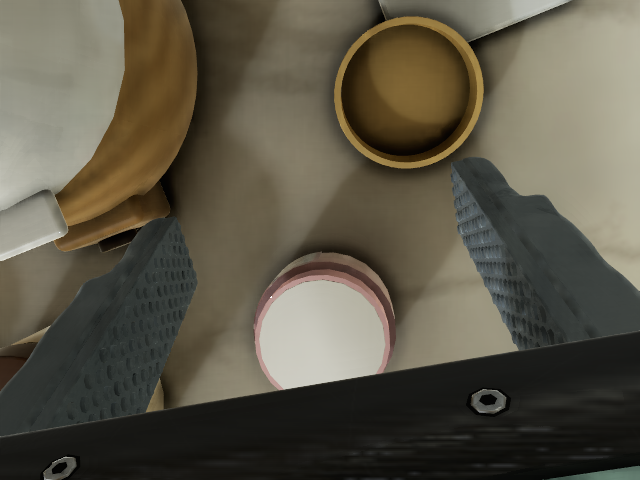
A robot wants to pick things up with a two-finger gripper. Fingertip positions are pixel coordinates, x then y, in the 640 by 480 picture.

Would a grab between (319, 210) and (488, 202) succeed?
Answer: No

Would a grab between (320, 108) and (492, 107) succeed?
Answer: Yes

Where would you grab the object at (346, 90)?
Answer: [[323, 55], [487, 145]]

